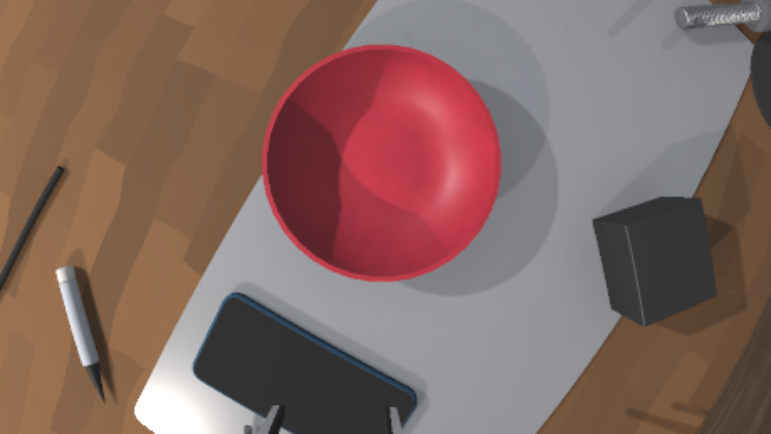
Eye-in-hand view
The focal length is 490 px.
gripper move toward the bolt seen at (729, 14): 26.4 cm right, 20.7 cm up and 11.4 cm forward
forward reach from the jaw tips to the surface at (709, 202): 14.0 cm
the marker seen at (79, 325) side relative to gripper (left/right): left
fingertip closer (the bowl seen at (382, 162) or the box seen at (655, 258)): the bowl
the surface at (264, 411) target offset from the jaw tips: 5.6 cm left, 6.9 cm down and 14.3 cm forward
